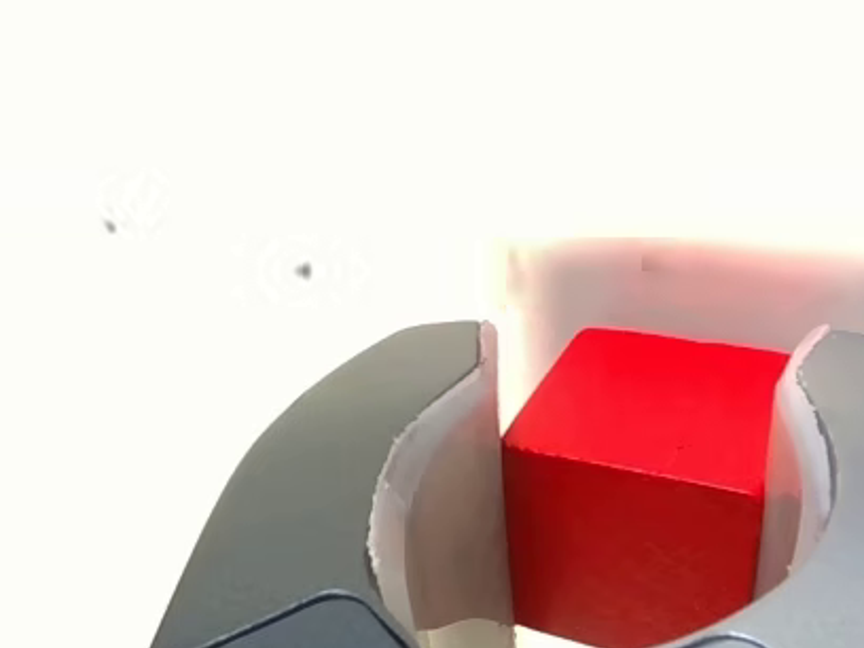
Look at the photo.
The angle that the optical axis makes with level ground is 49°.
